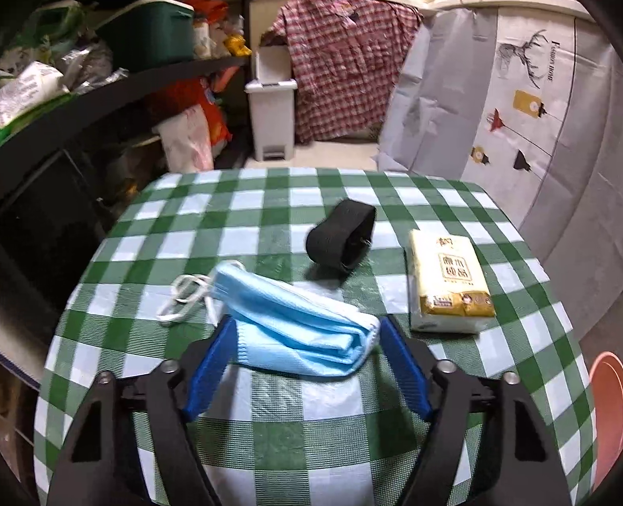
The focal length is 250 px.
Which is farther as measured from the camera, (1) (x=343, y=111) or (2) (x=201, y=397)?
(1) (x=343, y=111)

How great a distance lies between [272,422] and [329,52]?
3.868 ft

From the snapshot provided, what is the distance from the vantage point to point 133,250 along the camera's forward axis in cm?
18.0

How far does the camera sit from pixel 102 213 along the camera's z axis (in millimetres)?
311

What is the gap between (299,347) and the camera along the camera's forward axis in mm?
117

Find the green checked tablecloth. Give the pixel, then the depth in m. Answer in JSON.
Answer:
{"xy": [270, 433], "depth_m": 0.097}

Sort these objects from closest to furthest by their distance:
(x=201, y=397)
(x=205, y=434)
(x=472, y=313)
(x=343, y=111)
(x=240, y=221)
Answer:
(x=201, y=397) < (x=205, y=434) < (x=472, y=313) < (x=240, y=221) < (x=343, y=111)

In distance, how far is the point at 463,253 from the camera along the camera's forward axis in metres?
0.149

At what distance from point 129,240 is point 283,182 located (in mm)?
172

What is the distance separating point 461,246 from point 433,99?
2.748ft

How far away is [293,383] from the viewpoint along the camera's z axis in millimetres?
116

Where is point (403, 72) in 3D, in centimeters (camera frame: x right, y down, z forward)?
(39.6, -77.3, 78.7)

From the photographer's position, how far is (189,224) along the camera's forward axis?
0.204 metres

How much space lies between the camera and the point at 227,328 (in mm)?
97

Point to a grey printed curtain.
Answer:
[508, 94]

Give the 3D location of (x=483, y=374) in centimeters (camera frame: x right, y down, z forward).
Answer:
(10.8, 7.6, 11.2)

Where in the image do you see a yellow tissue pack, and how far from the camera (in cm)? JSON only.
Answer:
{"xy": [449, 281], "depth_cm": 13.1}

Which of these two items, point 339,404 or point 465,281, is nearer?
point 339,404

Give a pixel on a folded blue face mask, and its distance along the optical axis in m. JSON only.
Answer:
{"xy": [293, 321], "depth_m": 0.122}

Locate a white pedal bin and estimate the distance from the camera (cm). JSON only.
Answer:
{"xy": [272, 118], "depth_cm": 84.5}

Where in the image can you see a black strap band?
(343, 235)

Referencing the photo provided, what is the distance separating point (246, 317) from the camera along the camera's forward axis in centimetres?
12.7

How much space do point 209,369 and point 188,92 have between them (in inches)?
28.48
